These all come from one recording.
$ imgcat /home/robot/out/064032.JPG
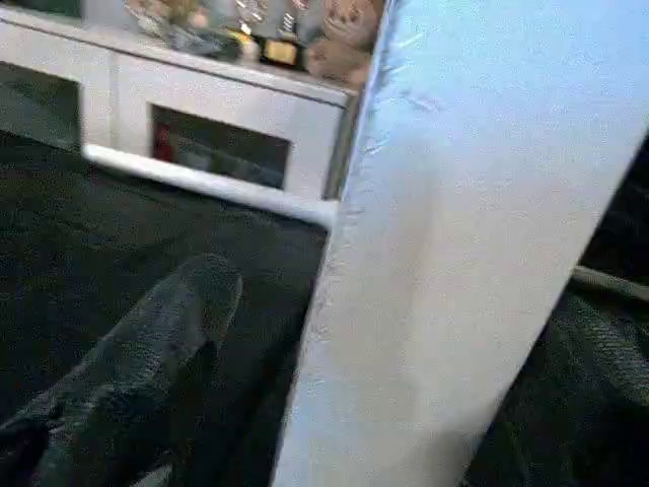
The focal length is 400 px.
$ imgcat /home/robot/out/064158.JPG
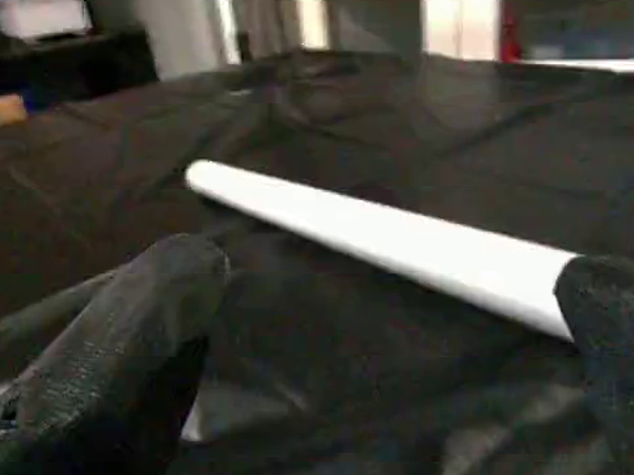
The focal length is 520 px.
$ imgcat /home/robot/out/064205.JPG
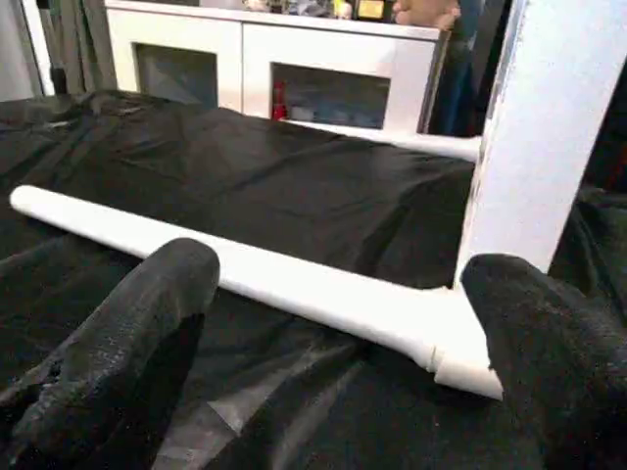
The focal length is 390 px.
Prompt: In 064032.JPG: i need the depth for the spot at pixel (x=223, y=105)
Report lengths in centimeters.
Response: about 59.9 cm

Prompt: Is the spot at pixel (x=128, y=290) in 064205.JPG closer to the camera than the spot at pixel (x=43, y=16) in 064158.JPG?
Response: yes

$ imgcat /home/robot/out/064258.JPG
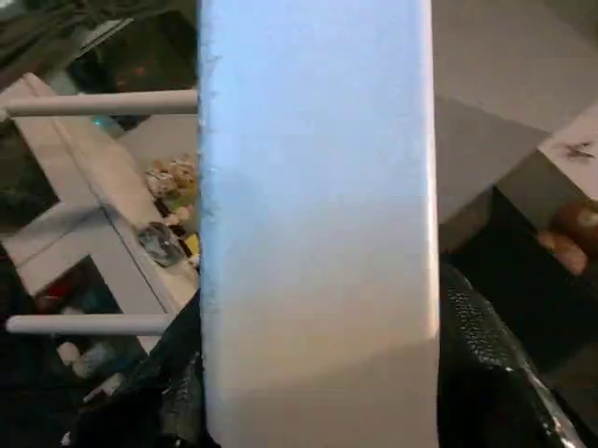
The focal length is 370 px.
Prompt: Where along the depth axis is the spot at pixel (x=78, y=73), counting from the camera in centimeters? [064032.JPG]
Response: about 64.3 cm

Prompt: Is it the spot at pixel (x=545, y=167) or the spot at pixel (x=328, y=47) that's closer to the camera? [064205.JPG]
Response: the spot at pixel (x=545, y=167)

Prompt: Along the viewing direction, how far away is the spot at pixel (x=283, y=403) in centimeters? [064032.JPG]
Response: about 25.3 cm

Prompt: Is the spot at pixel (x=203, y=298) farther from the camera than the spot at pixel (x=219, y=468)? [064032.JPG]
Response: no

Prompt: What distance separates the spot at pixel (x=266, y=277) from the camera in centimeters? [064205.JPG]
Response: about 24.5 cm

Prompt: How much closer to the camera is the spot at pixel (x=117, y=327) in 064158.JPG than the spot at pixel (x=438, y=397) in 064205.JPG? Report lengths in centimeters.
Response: 11.9 cm

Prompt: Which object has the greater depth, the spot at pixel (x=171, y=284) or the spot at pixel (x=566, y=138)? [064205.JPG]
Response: the spot at pixel (x=566, y=138)

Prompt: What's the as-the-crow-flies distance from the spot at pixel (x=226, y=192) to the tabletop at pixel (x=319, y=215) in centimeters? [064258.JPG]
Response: about 1.7 cm

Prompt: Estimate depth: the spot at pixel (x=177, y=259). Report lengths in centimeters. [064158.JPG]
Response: about 8.5 cm

